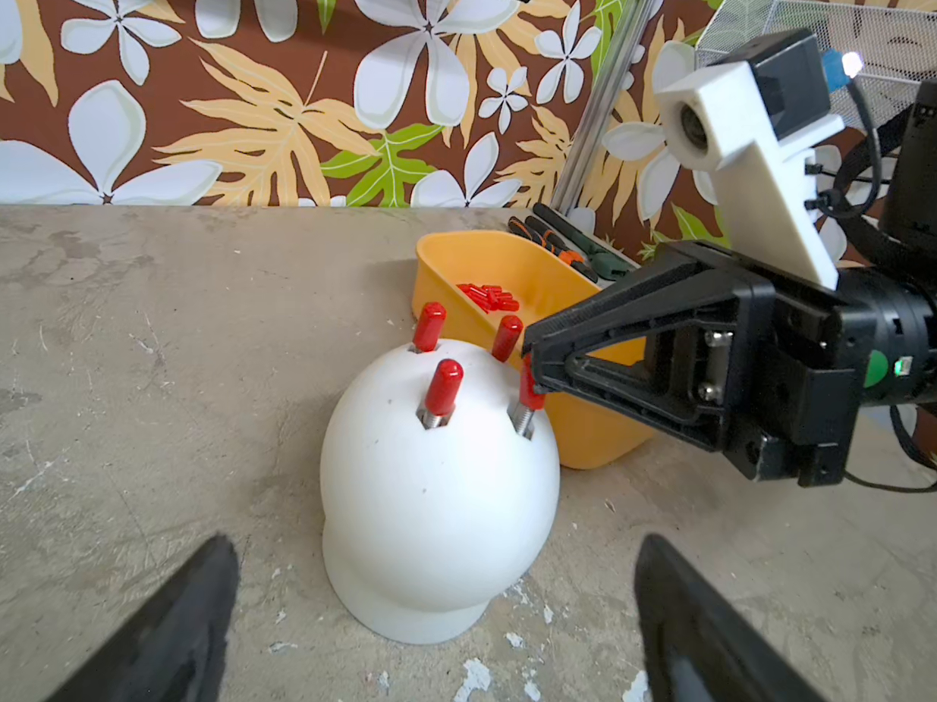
Centering the tool tip on the yellow tray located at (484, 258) calls for a sideways translation of four centimetres to the right.
Along where the gripper points, the separation between its tips and the yellow tray is forty-two centimetres.
